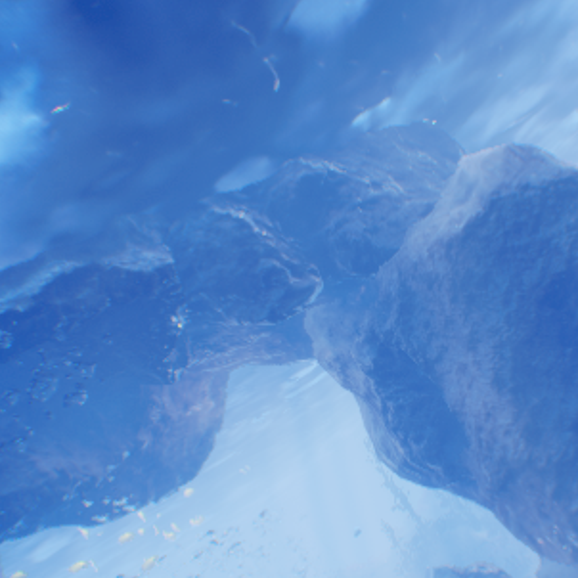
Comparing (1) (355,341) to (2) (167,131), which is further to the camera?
(1) (355,341)

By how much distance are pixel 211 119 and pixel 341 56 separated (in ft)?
8.92

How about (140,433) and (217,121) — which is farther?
(140,433)

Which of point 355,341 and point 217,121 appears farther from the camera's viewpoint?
point 355,341

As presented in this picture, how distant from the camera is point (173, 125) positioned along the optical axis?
10.6 metres

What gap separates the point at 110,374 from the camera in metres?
12.5

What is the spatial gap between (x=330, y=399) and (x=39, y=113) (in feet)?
109

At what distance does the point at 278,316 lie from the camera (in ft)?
39.9

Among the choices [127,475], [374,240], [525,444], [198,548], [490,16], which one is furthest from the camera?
[198,548]

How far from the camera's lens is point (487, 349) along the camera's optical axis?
1107 centimetres

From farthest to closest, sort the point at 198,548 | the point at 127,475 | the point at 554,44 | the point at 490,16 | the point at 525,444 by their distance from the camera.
the point at 198,548
the point at 554,44
the point at 127,475
the point at 490,16
the point at 525,444

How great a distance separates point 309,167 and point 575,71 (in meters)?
11.5

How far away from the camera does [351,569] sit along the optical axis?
40.6 m

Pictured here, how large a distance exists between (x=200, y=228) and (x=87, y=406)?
15.8 feet

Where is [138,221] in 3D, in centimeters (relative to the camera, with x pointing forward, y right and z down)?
(1168, -256, -113)

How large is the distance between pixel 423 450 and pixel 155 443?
6.12 meters

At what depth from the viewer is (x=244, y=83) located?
10.7 m

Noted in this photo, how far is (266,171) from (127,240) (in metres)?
3.44

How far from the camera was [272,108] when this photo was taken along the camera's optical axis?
38.4ft

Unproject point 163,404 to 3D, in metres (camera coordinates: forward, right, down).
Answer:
(13.94, -2.68, 2.63)

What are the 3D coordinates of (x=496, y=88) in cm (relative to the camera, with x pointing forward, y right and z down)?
(1669, 573, -539)

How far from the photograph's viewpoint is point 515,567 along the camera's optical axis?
25656 millimetres

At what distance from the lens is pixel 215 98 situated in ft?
34.9
